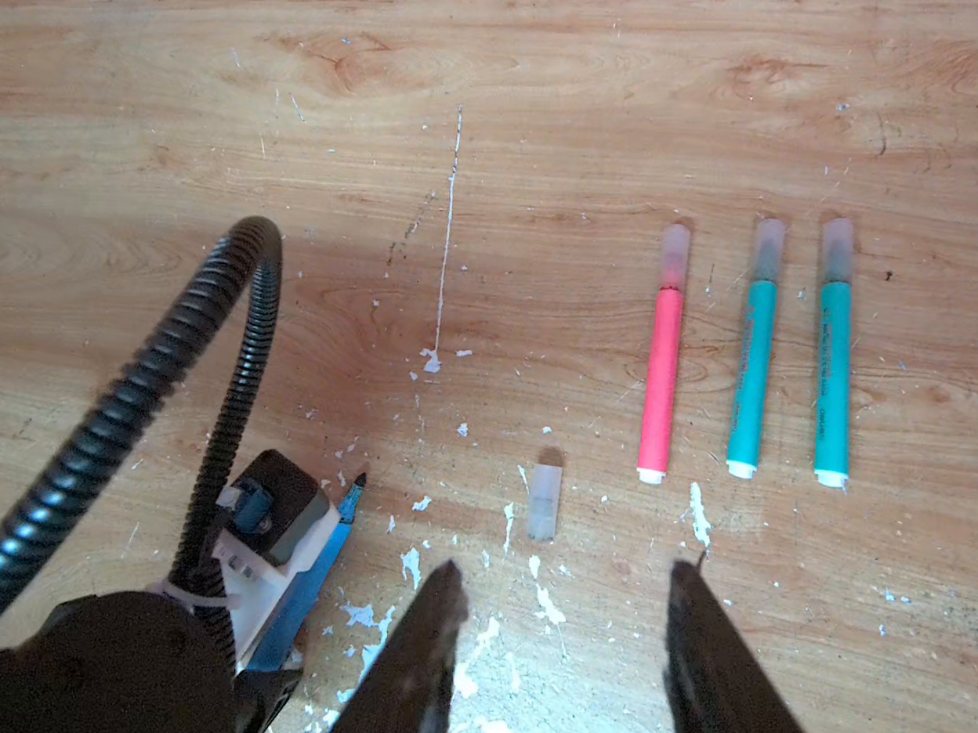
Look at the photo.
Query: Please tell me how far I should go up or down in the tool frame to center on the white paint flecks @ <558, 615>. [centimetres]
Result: down 17.6
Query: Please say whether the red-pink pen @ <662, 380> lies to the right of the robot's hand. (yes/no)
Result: Yes.
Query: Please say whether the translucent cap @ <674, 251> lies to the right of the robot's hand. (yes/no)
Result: Yes.
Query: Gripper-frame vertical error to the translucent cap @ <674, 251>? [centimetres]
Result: down 3.4
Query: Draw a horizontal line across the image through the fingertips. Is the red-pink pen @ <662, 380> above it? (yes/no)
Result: Yes.
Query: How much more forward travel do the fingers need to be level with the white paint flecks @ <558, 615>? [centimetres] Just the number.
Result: 11.1
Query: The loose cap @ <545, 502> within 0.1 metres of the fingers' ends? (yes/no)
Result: No.
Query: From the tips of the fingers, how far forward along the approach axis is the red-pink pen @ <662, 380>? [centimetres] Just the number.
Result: 17.3
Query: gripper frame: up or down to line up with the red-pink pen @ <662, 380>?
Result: down
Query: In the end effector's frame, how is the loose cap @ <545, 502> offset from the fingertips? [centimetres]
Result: left 0.6, down 13.4 and forward 14.3
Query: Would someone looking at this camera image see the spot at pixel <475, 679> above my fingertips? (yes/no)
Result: No.
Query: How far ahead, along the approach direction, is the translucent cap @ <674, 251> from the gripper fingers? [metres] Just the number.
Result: 0.226
